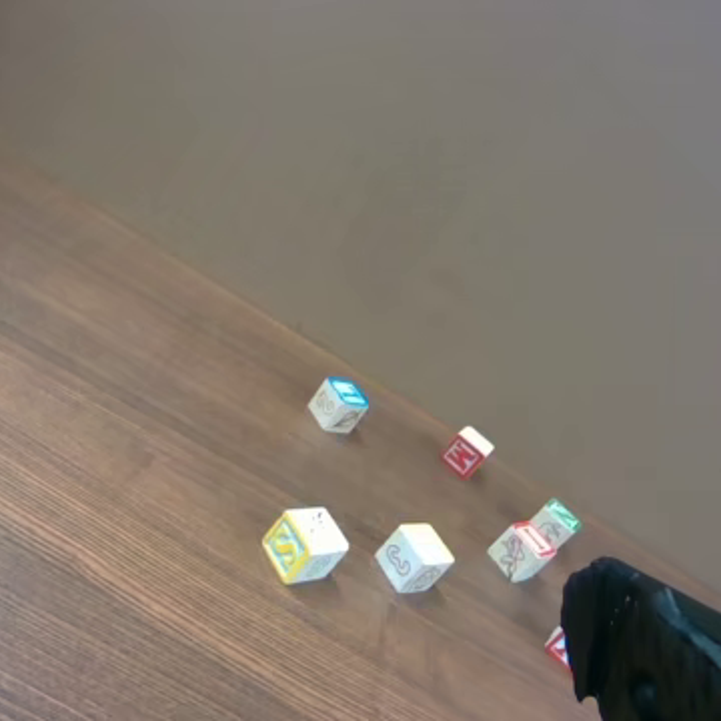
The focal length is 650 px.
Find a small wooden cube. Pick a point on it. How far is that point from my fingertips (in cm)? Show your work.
Where the fingertips would meet: at (269, 592), depth ≈ 9.5 cm
Small wooden cube: at (413, 557), depth ≈ 38.5 cm
Forward = object depth − fingertip depth = 38.5 − 9.5 = 29.0 cm
Right of the fingertips ≈ 8.2 cm
Down from the fingertips ≈ 8.2 cm
Straight-line distance = √(forward² + right² + down²) = √(29.0² + 8.2² + 8.2²) = 31.2 cm
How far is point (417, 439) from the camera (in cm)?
57.4
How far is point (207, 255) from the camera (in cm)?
62.5
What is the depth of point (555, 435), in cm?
61.7
